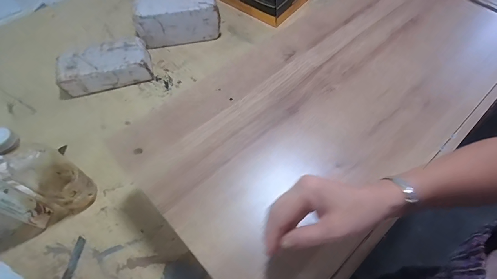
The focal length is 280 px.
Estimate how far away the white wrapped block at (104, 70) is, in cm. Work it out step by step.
Endpoints: (55, 77), (150, 56)
True span ~ 25.0 cm
Apparent span = sqrt((150 - 55)**2 + (77 - 56)**2) = 97 px
Distance = focal length * true span / apparent span = 280 * 25.0 / 97 = 72.2 cm
